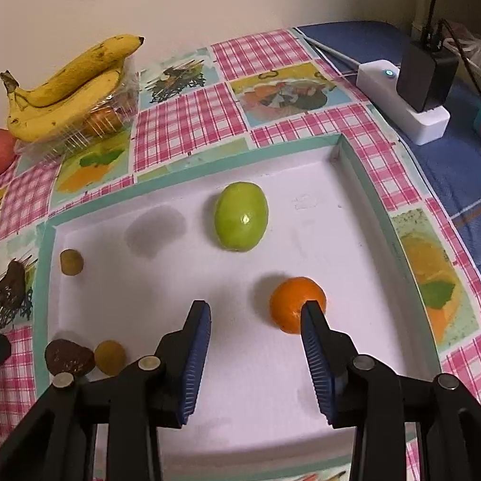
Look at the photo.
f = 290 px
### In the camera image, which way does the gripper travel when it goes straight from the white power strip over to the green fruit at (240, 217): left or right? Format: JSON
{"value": "left"}

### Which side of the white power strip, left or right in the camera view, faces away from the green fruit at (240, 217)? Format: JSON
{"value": "right"}

